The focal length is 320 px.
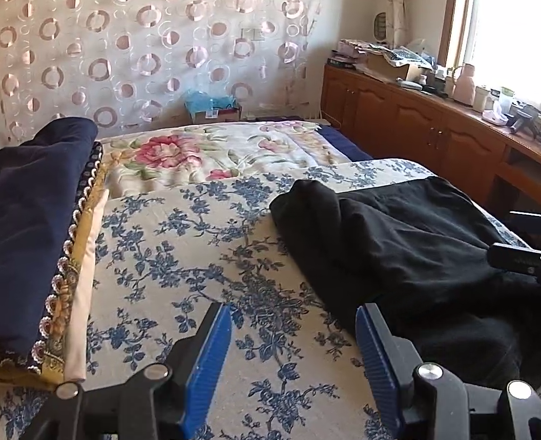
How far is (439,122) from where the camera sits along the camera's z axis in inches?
53.13

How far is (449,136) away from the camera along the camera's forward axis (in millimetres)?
1312

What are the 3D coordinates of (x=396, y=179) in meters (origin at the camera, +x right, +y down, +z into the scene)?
(0.204, -0.067, 0.480)

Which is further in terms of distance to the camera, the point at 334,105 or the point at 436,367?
the point at 334,105

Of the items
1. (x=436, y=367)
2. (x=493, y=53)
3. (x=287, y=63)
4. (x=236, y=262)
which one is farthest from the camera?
(x=287, y=63)

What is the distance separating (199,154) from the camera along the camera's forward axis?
45.00 inches

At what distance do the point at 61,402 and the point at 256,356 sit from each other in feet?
0.597

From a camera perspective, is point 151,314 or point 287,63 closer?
point 151,314

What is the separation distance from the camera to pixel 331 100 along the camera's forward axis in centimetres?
216.9

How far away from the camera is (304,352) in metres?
0.230

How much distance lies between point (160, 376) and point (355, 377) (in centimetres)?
18.3

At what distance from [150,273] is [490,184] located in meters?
1.399

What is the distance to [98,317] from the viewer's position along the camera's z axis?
0.239 metres

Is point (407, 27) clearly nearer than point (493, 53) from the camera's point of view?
No

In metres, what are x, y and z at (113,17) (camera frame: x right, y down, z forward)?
(-0.957, -1.203, 1.418)

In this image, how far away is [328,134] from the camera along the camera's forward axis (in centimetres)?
145.0

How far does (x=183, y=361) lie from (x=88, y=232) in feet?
0.846

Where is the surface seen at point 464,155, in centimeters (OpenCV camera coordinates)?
(89.9, -31.3, 125.0)

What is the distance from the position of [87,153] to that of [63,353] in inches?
8.46

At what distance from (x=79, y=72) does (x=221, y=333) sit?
6.760 feet

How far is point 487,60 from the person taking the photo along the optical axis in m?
1.373

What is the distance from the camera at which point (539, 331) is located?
203mm

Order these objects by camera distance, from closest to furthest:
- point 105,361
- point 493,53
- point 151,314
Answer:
point 105,361
point 151,314
point 493,53
